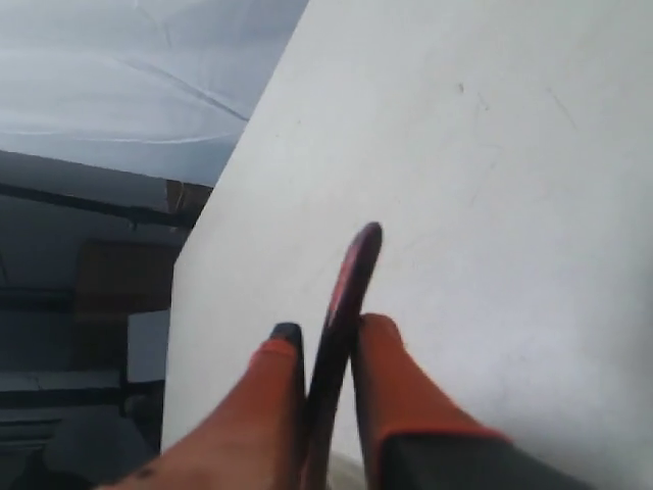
Checking the spot at x=90, y=450 against the spot at x=245, y=150, the farther from the camera turns out to be the spot at x=90, y=450.
The spot at x=74, y=151 sits 0.71 m from the camera.
Comparing the spot at x=323, y=115 and the spot at x=86, y=434, the more distant object is the spot at x=86, y=434.
Comparing the spot at x=449, y=249 with the spot at x=20, y=276, the nearer to the camera is the spot at x=449, y=249.
Going straight from the spot at x=74, y=151 to the spot at x=20, y=276 covers 1.40 m.
